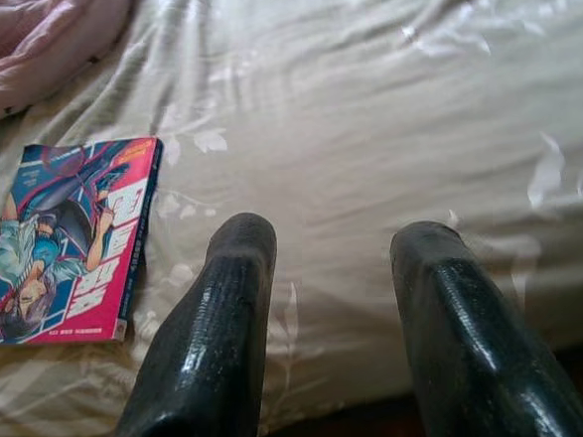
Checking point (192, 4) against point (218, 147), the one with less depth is point (218, 147).
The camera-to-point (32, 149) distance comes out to 17.6 inches.
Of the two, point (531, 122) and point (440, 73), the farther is point (440, 73).
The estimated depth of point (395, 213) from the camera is 13.1 inches.
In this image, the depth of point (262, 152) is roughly 15.7 inches.
